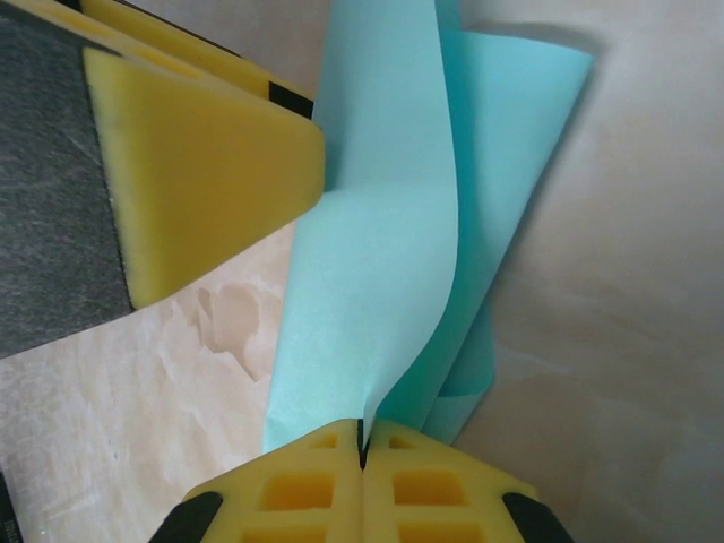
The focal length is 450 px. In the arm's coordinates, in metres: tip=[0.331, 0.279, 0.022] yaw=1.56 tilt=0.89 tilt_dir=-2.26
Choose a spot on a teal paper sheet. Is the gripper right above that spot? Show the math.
Teal paper sheet: pixel (401, 248)
Spot straight below the gripper: (398, 433)
Error right in the picture ≈ 0.011 m
Error up in the picture ≈ 0.040 m
Picture right, in the arm's axes = (cos(yaw), sin(yaw)) = (cos(1.56), sin(1.56)) = (0.011, 1.000)
Picture up, in the arm's axes = (-sin(yaw), cos(yaw)) = (-1.000, 0.011)
Move = error right × picture right + error up × picture up = 0.011 × (0.011, 1.000) + 0.040 × (-1.000, 0.011) = (-0.040, 0.011) m
Goal = tip + move = (0.331, 0.279) + (-0.040, 0.011) = (0.291, 0.290) m
Length of the move = √((-0.040)² + 0.011²) = 0.041 m
Lined up (within 0.02 m)? 0.041 ≥ 0.02, so no
